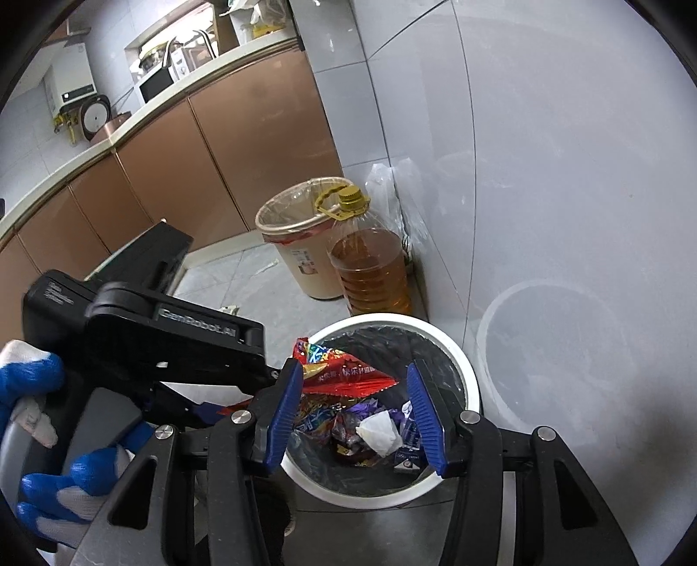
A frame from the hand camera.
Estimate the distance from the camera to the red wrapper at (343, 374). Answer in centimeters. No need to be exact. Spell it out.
fifteen centimetres
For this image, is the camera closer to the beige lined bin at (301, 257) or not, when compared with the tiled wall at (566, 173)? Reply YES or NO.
NO
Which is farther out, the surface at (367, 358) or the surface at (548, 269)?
the surface at (367, 358)
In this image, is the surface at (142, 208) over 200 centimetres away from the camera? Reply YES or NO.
NO
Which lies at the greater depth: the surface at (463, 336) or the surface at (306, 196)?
the surface at (306, 196)
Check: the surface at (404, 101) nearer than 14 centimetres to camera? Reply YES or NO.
NO
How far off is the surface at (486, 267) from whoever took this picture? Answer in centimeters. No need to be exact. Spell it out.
twenty centimetres
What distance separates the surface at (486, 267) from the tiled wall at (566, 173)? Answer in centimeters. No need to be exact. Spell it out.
thirteen centimetres
